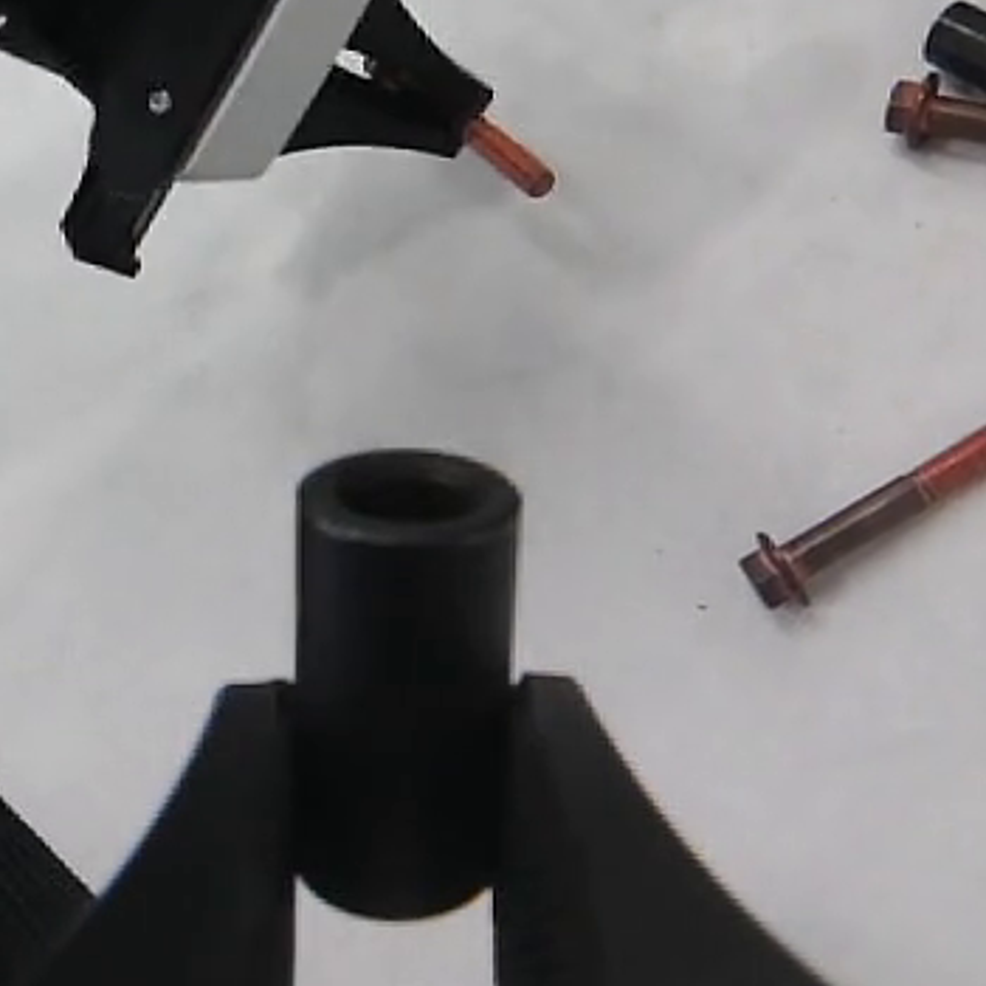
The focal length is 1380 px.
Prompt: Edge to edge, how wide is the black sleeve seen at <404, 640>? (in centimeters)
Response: 1.7 centimeters

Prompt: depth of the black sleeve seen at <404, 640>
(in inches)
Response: 4.1 inches or so.

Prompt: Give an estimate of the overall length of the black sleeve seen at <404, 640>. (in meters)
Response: Estimated 0.037 meters.

